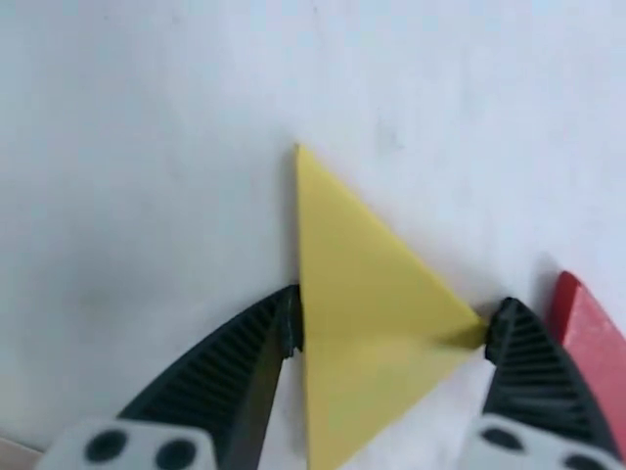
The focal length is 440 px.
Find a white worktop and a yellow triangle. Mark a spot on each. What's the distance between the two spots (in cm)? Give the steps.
White worktop: pixel (147, 147), depth: about 11.3 cm
Yellow triangle: pixel (352, 264), depth: about 11.2 cm
Gap across the image: about 6.0 cm
Depth gap = 11.3 - 11.2 = 0.1 cm
Total distance = sqrt(gap across the image^2 + depth gap^2) = sqrt(6.0^2 + 0.1^2) = 6.0 cm
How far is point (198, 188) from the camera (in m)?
0.115
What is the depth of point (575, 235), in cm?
10.9
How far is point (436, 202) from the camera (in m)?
0.110
